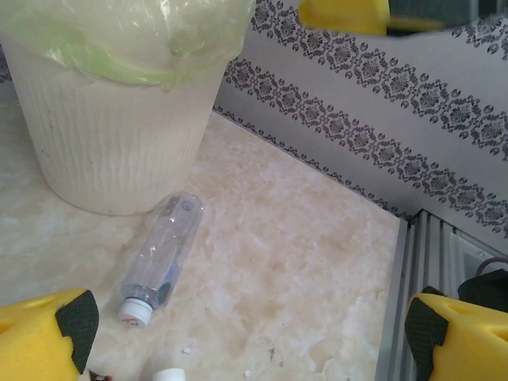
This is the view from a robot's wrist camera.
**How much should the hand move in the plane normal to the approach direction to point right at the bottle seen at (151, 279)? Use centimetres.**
11.0 centimeters to the left, then 16.5 centimeters down

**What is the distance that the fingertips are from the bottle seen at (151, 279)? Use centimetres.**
Around 28.0 centimeters

